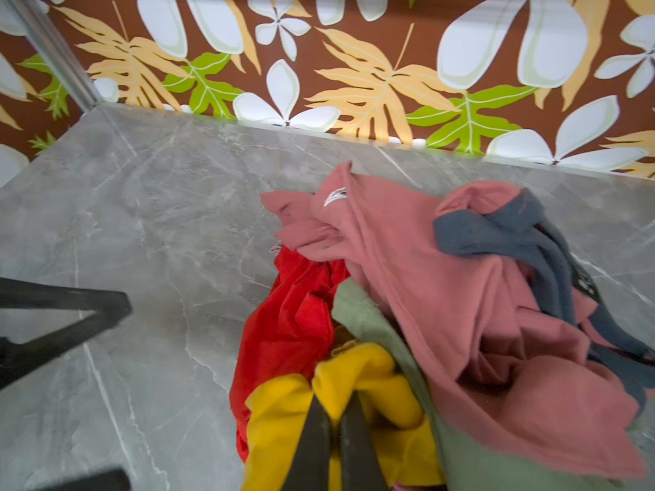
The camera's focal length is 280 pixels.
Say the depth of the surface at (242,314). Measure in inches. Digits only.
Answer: 13.7
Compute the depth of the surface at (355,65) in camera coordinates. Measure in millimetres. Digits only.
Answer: 450
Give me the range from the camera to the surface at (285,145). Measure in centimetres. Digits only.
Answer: 51.4
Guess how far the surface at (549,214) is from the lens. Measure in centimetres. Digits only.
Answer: 41.1
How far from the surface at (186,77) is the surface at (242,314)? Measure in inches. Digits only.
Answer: 18.8
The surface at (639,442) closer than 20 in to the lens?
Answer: yep
